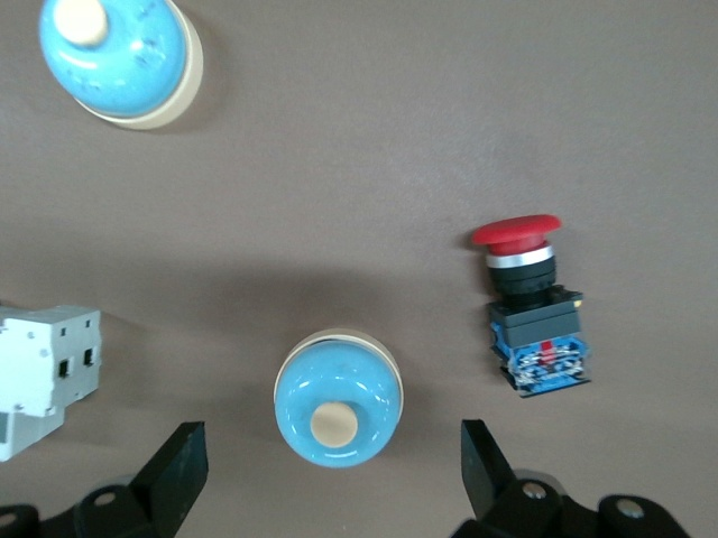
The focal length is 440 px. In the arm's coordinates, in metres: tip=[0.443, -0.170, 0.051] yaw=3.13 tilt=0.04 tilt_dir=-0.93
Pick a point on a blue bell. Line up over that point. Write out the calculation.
Blue bell: at (339, 401)
Going straight down, the gripper lands at: (336, 408)
Gap right in the picture: about 0.001 m
Gap up in the picture: about 0.002 m
Picture right, in the arm's axes = (cos(yaw), sin(yaw)) = (cos(3.13), sin(3.13)) = (-1.000, 0.012)
Picture up, in the arm's axes = (-sin(yaw), cos(yaw)) = (-0.012, -1.000)
Move = gap right * picture right + gap up * picture up = 0.001 * (-1.000, 0.012) + 0.002 * (-0.012, -1.000) = (-0.001, -0.002) m
Target = tip + move = (0.443, -0.170) + (-0.001, -0.002) = (0.442, -0.172) m
Length of the move = sqrt((-0.001)^2 + (-0.002)^2) = 0.002 m
Lined up to begin with (within 0.02 m)? 0.002 < 0.02, so yes
